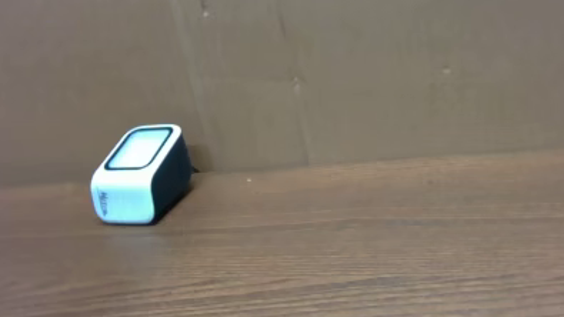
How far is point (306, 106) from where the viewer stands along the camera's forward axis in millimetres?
632

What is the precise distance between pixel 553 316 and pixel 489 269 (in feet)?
0.231

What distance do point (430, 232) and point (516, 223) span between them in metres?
0.084

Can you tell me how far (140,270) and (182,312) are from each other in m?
0.099

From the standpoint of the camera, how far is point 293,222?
0.522 metres

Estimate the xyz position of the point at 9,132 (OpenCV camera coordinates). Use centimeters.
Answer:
(-43.9, -4.1, 79.5)

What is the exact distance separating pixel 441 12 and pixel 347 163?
0.759 ft

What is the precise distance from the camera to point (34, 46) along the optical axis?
0.712 metres

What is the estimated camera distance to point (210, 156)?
0.705 meters

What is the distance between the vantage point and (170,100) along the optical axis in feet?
2.247

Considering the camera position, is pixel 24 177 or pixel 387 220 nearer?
pixel 387 220

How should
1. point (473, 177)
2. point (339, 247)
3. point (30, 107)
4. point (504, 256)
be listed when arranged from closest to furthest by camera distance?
point (504, 256) < point (339, 247) < point (473, 177) < point (30, 107)

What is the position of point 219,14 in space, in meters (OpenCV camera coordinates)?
(-0.079, -0.183, 0.613)

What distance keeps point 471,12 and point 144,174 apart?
1.417ft

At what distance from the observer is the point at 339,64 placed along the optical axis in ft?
1.960

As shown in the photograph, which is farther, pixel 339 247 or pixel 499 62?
pixel 499 62

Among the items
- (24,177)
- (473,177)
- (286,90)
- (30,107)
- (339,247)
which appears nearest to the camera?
(339,247)

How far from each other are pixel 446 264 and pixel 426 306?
58 mm

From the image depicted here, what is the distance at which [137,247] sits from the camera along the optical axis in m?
0.538

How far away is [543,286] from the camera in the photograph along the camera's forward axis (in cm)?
34.7

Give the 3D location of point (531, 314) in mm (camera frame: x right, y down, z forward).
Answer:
(187, 117, 323)

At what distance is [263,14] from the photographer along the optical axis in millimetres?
598

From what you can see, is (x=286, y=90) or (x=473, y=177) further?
(x=286, y=90)
